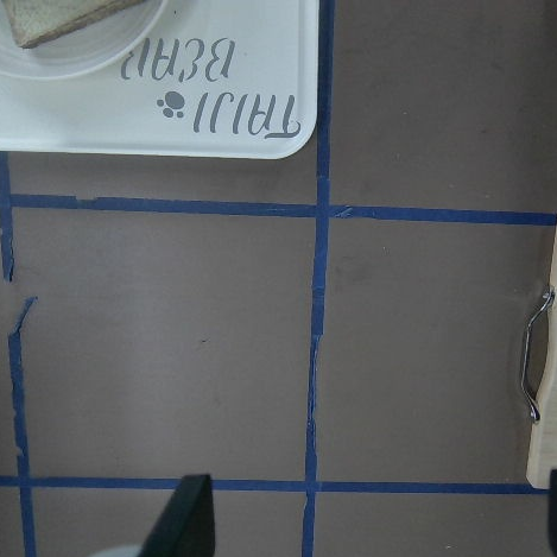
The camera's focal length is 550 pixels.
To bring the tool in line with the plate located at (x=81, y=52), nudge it left.
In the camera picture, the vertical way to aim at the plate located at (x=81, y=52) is up.
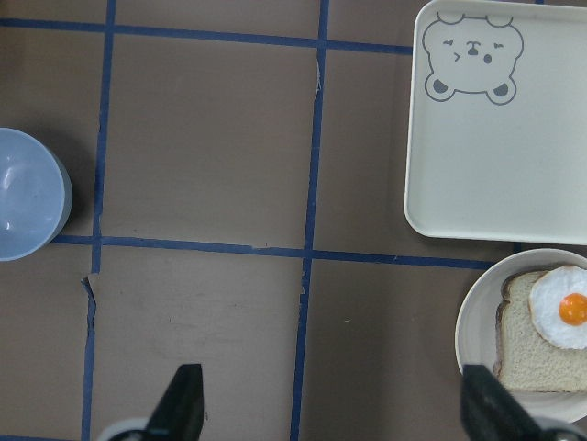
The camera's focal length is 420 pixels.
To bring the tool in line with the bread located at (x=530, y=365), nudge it right.
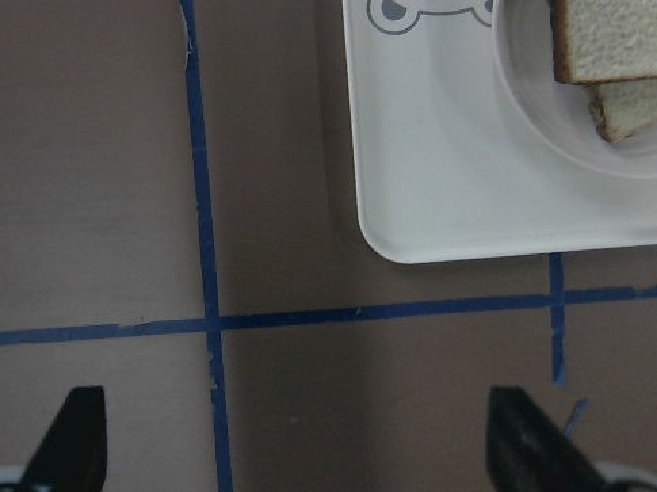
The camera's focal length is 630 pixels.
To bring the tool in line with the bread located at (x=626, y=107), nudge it right.
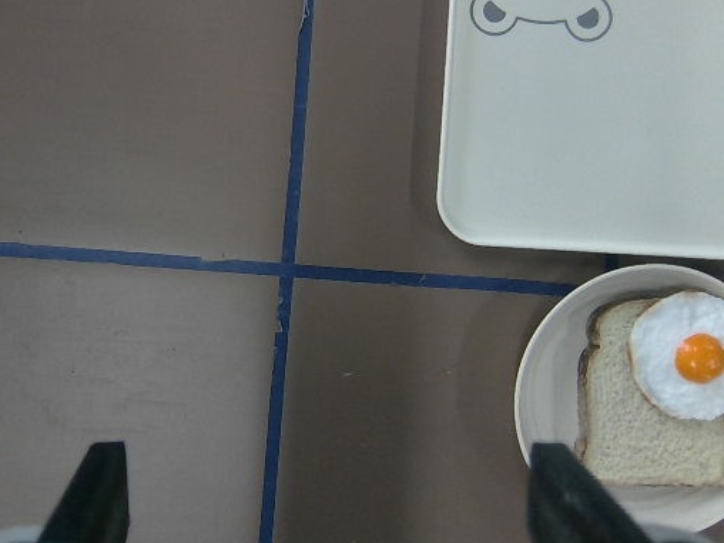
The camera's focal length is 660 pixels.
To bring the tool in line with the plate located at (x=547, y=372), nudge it right.
